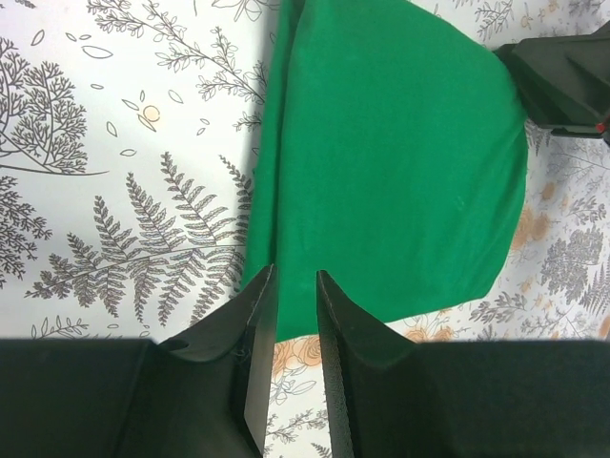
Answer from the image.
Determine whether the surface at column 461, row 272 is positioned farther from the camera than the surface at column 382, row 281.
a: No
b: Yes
b

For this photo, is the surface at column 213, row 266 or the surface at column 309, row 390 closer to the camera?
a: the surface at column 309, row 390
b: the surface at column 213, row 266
b

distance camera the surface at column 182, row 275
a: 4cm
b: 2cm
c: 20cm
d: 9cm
c

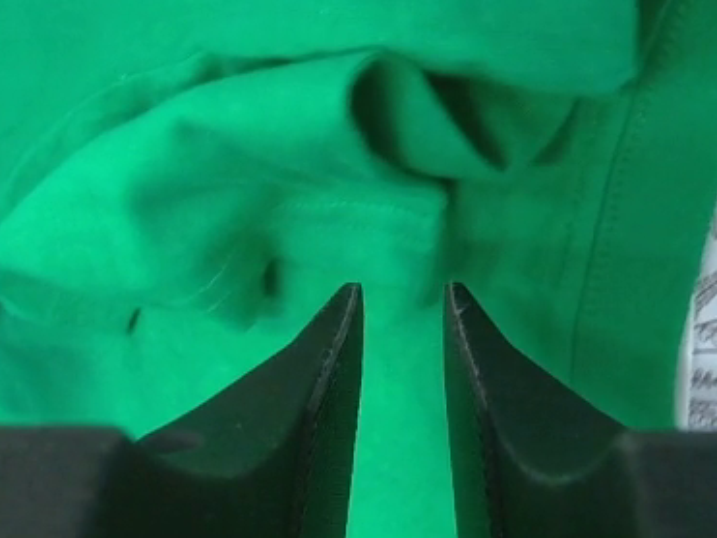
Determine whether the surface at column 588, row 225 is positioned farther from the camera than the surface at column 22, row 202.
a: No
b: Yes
a

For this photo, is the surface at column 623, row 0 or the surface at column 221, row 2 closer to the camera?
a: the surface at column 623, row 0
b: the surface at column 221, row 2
a

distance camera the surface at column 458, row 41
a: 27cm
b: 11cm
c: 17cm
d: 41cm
b

